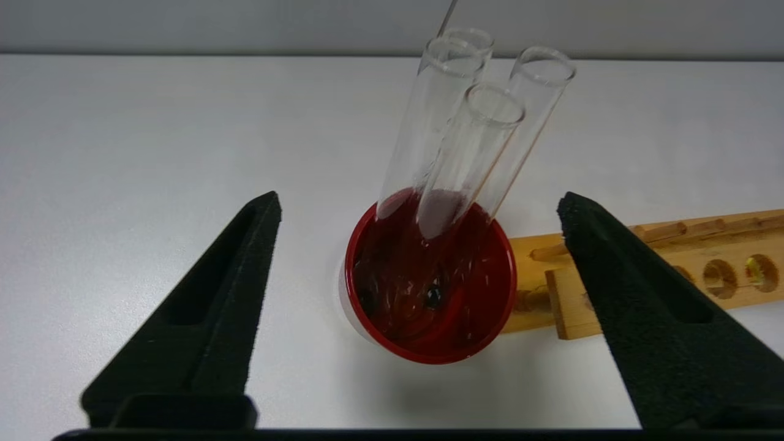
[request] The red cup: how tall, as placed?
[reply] 9.2 centimetres.
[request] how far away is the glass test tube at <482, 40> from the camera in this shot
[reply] 30.5 centimetres.
